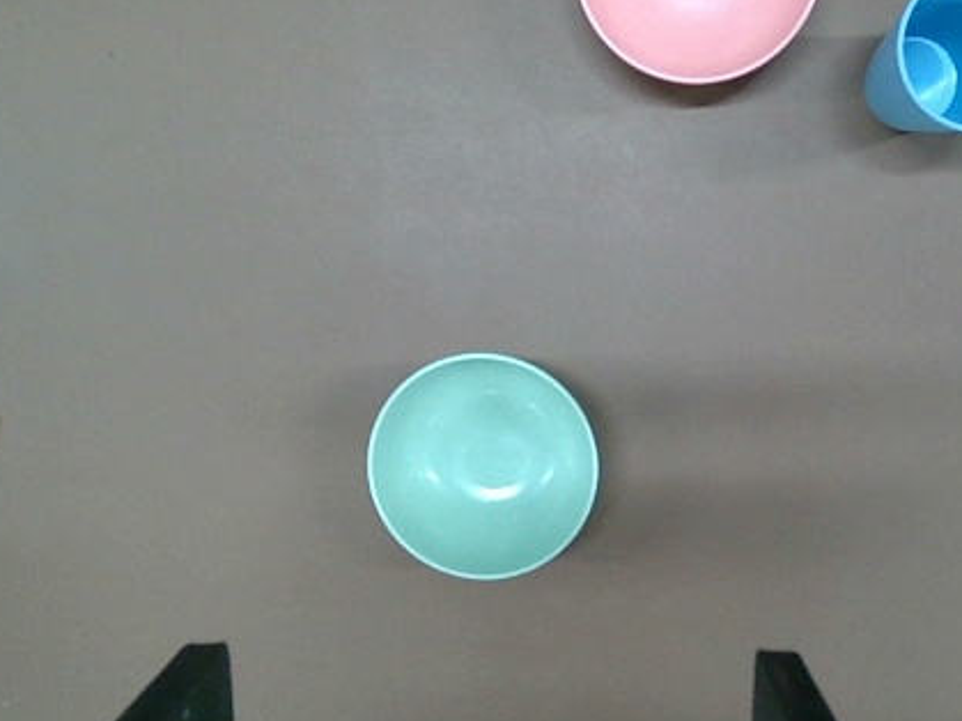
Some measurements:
The along-axis distance from the fingertips to the green bowl near (485,458) works out to 40.1 cm.
Laterally, the green bowl near (485,458) lies away from the gripper tips by 3.2 cm to the left.
